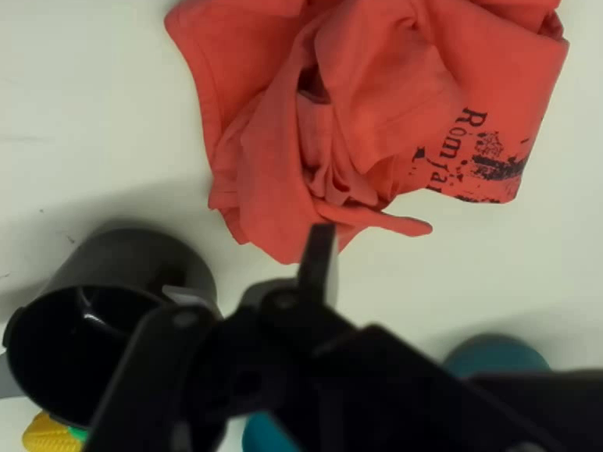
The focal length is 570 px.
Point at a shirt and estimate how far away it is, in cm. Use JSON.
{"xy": [382, 69], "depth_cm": 32.3}
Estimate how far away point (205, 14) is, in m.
0.343
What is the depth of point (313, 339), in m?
0.099
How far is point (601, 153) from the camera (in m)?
0.436
